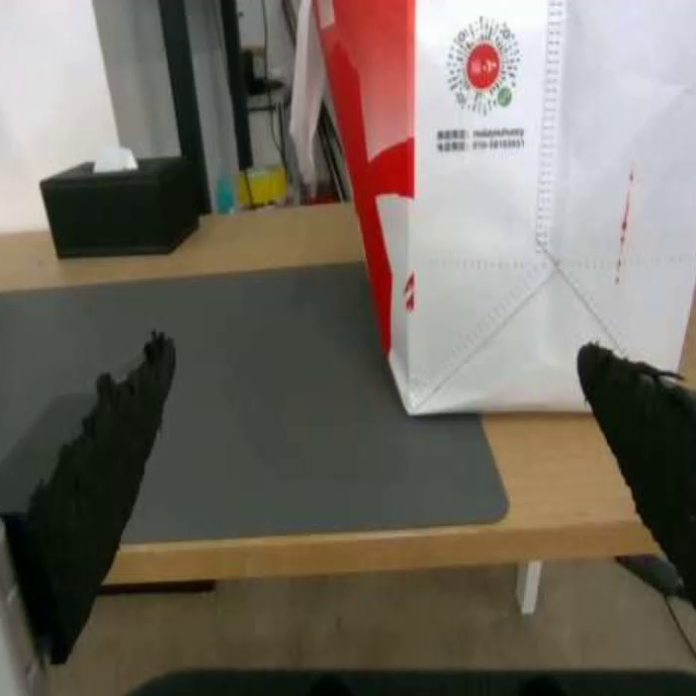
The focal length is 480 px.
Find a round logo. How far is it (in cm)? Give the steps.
Location: (483, 55)
Opposite edges: (447, 60), (517, 71)
Size in pixels = √((517 − 447)² + (71 − 60)²) = 71 px
Real size ≈ 4.6 cm
Depth = focal length × real size / size in pixels = 480 × 4.6 / 71 = 31.1 cm
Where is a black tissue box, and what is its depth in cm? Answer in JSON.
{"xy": [137, 211], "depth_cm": 73.1}
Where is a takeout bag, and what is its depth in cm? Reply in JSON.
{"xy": [533, 141], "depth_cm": 32.6}
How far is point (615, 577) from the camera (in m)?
1.261
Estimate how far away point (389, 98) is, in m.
0.344
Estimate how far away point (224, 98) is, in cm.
122.0
